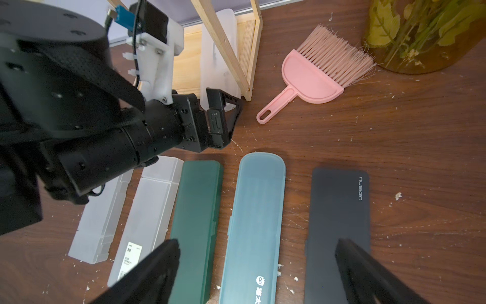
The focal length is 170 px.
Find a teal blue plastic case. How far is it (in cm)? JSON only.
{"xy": [248, 282], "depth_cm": 22.7}
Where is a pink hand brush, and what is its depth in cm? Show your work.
Position in the image: (326, 64)
Edge pixels: (266, 122), (348, 43)
Size in pixels = √((348 - 266)² + (122 - 43)²) = 114 px
Actual size ≈ 19.1 cm
Depth = focal length × actual size / size in pixels = 170 × 19.1 / 114 = 28.5 cm
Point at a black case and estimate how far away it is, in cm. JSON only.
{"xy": [340, 192], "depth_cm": 22.1}
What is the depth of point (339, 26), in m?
0.321
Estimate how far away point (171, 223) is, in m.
0.308
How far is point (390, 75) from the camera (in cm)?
26.8
